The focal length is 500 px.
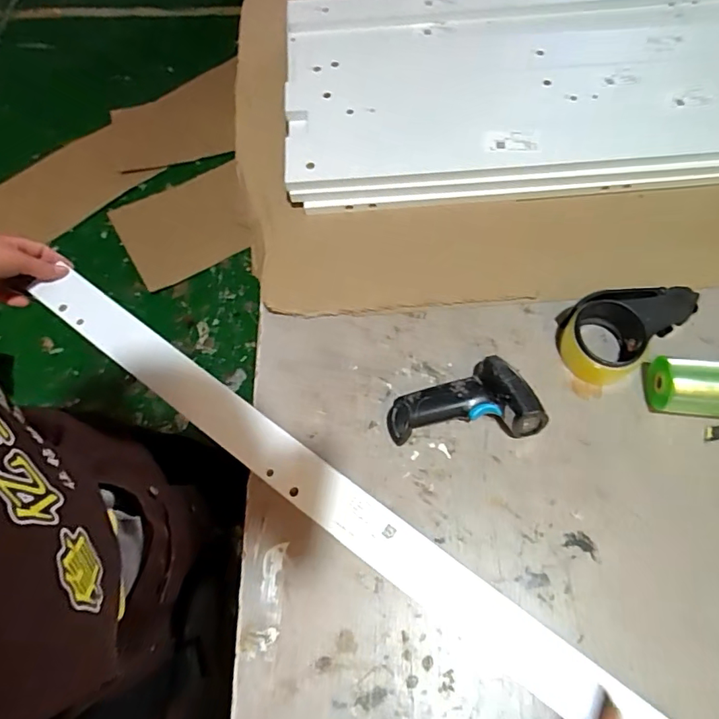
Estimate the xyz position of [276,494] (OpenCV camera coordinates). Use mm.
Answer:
(-78, 129, 518)

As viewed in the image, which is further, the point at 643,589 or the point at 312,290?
the point at 312,290

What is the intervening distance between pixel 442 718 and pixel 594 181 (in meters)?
0.60

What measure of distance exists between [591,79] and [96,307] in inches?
27.37

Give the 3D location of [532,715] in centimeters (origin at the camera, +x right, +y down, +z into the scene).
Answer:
(14.8, 29.7, 44.1)

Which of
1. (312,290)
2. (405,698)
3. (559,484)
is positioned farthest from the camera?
(312,290)

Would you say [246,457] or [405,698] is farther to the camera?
[246,457]

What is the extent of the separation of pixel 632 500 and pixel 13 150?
2059 millimetres

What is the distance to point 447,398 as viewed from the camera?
1.689 feet

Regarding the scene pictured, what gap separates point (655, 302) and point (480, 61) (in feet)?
1.39

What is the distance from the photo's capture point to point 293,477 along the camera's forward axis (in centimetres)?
51.3

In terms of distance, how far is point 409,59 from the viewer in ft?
2.28

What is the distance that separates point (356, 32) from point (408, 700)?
822 millimetres

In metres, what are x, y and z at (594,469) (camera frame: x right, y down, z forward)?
(0.245, 0.113, 0.508)

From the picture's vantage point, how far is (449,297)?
0.59 meters

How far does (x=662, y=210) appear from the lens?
608 mm

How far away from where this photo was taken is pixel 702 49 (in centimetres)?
63.9

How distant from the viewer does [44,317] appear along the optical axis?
89.0 cm

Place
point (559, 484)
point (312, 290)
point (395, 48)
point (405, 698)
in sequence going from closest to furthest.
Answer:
point (405, 698) < point (559, 484) < point (312, 290) < point (395, 48)

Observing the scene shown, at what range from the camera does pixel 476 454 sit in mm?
524

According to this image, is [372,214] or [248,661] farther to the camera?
[372,214]

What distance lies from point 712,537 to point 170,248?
163.4 centimetres

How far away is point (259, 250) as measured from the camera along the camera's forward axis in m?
0.62
